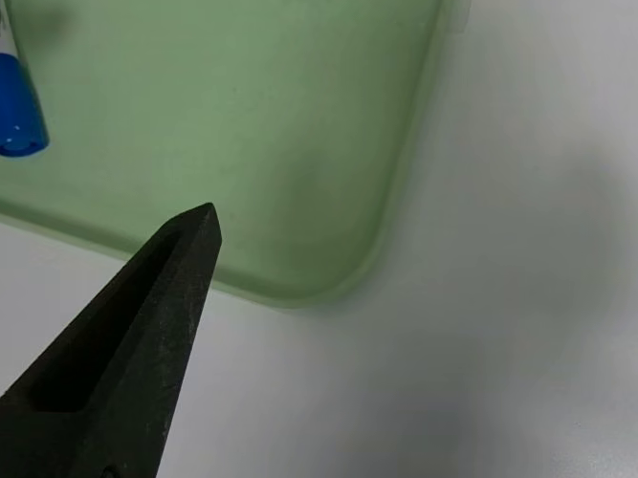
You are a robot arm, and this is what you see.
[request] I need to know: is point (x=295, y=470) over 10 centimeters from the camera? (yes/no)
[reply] Yes
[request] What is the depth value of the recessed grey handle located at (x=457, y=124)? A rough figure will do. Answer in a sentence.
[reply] I can't tell, because I don't see any recessed grey handle.
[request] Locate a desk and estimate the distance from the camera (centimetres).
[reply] (x=550, y=360), 19 centimeters
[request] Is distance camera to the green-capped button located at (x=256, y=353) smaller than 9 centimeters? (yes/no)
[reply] No green-capped button in view, so I can't say.
